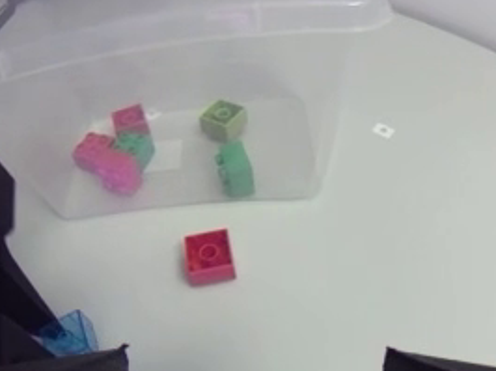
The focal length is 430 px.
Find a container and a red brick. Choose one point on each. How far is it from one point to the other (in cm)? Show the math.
Container: at (185, 49), depth ~ 20.4 cm
Red brick: at (209, 258), depth ~ 29.1 cm
Difference across the image ~ 11.2 cm
Depth difference = 29.1 - 20.4 = 8.7 cm
Straight-line distance = sqrt(difference across the image**2 + depth difference**2) = sqrt(11.2**2 + 8.7**2) = 14.2 cm
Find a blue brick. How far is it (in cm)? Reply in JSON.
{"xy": [69, 332], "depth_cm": 25.2}
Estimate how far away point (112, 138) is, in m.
0.27
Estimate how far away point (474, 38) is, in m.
0.49
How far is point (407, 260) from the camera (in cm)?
30.2
